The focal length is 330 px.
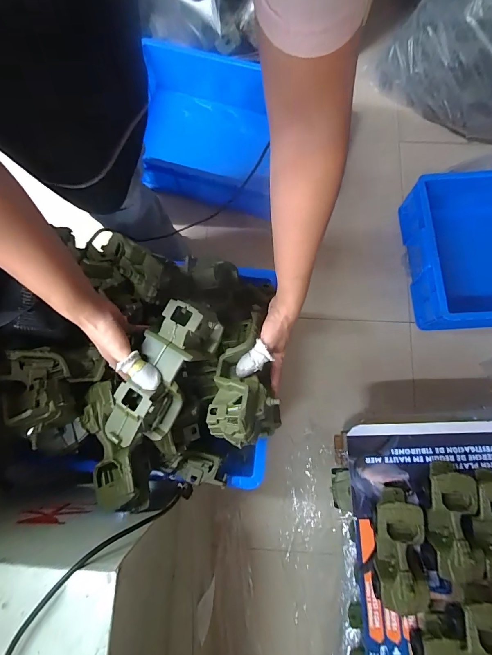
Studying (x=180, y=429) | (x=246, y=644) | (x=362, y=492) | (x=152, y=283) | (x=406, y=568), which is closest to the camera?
(x=180, y=429)

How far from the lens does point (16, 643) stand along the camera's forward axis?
0.302 m

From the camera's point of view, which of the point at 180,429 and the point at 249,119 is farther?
the point at 249,119

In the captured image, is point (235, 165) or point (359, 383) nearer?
point (359, 383)

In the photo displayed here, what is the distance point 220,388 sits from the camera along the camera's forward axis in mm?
406

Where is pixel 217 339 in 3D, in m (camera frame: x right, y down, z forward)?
(-0.036, 0.015, 0.421)

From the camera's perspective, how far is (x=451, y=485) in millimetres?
579

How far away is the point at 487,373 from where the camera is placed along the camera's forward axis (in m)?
0.914

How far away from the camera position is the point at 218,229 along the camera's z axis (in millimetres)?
1019

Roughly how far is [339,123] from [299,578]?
36.88 inches

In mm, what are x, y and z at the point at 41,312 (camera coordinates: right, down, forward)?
(-253, -18, 404)

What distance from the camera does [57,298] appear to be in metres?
0.339

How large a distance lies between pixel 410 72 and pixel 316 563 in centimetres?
139.2

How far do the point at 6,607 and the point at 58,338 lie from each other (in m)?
0.289

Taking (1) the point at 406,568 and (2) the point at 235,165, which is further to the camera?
(2) the point at 235,165

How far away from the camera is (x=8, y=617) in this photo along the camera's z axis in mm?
310

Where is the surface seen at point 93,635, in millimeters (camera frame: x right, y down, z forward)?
(-143, 288, 305)

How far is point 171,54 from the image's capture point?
1.061 metres

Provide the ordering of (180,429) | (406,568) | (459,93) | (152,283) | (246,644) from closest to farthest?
(180,429) < (152,283) < (406,568) < (246,644) < (459,93)

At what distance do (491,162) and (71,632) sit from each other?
1558 mm

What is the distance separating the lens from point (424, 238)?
860 millimetres

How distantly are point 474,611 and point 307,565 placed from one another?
1.235ft

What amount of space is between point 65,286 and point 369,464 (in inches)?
24.52
